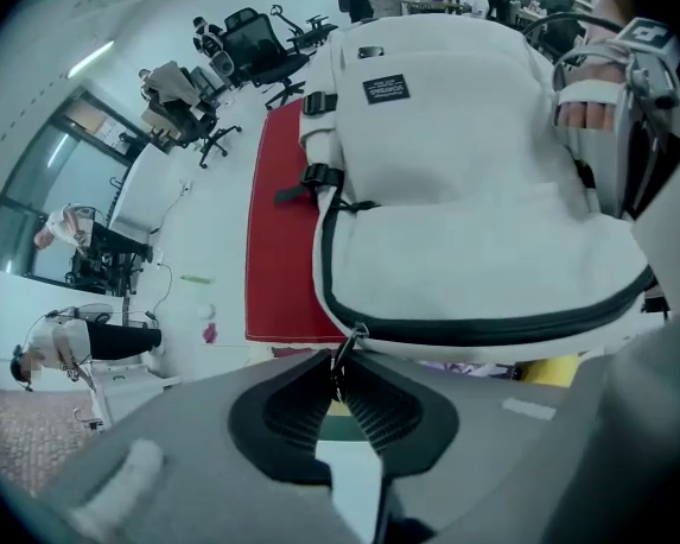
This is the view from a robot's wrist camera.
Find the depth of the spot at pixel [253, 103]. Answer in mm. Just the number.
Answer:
1773
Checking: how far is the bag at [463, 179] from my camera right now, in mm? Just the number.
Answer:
138
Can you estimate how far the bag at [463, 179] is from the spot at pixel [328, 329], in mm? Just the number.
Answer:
208
